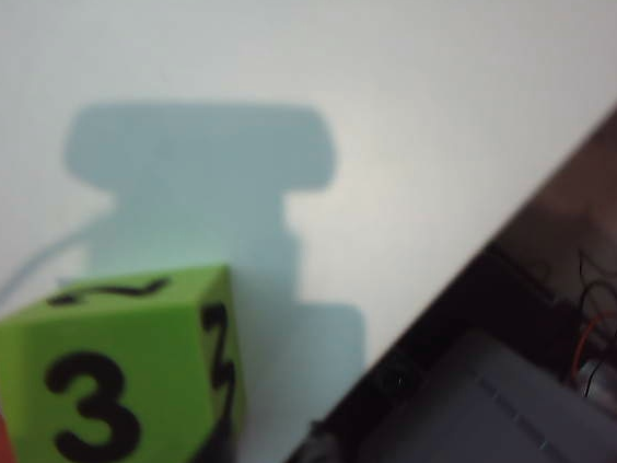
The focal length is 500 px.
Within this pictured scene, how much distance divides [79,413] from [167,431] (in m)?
0.022

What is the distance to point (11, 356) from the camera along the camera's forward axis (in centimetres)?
12.0

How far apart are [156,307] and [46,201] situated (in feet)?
0.233

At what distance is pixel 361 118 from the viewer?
0.534 ft

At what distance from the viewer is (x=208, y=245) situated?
16.7 centimetres

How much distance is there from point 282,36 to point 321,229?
63mm

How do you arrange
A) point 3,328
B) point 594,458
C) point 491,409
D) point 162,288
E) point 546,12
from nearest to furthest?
point 3,328 → point 162,288 → point 546,12 → point 594,458 → point 491,409

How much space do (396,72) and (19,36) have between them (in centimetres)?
11.9

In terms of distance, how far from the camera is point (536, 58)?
0.530ft

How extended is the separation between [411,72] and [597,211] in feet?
2.964

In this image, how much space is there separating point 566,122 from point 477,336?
2.075 ft

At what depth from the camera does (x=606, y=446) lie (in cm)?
40.3

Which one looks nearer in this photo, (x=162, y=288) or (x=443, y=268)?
(x=162, y=288)

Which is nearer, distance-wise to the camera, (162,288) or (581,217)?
(162,288)

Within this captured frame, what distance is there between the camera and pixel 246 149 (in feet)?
0.536

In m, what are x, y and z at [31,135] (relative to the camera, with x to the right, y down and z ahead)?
(-0.088, -0.031, 0.162)

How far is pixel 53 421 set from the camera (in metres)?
0.123

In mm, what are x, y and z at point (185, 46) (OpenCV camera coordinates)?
(-39, -58, 159)

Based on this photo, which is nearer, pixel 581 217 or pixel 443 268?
pixel 443 268

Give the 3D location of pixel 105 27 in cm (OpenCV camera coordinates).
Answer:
(-6.3, -6.4, 15.8)

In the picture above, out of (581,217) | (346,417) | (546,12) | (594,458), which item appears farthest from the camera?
(581,217)

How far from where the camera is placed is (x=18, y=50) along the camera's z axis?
0.521 ft

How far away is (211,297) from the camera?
13.7cm
